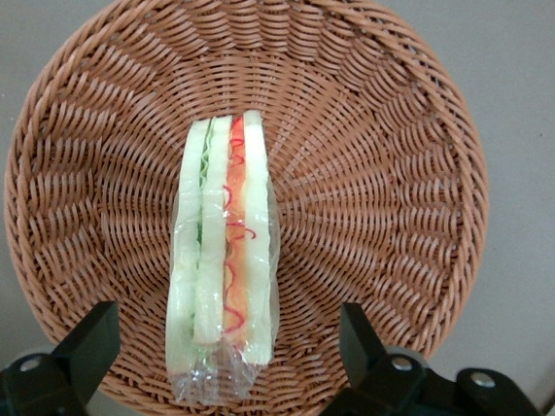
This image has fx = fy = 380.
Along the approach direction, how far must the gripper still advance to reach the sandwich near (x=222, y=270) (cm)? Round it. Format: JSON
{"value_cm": 2}
